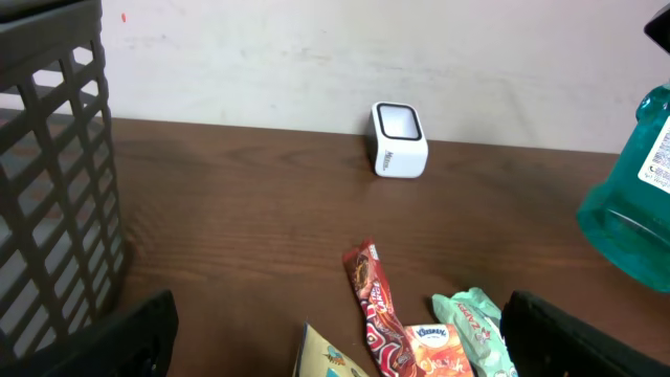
[request] Are the camera and the scanner near (399, 140) separated by more than 30cm?
[reply] Yes.
[request] Of the surface at (10, 237) and the surface at (337, 195), which has the smaller depth?
[reply] The surface at (10, 237).
[request] What distance separates the surface at (27, 298) from the camera? (in cm)
[reply] Approximately 19.6cm.
[request] What depth would a depth sensor at the camera report for the surface at (631, 104)? (in cm)
[reply] Approximately 72.8cm.
[request] From where this photo was taken, how far away is the surface at (215, 43)? (in cm)
[reply] Approximately 54.1cm.
[request] What distance is the surface at (136, 59) from the camera at? (in cm)
[reply] Approximately 53.7cm.
[request] Let me know the depth of the surface at (572, 100). (in cm)
[reply] Approximately 69.9cm.
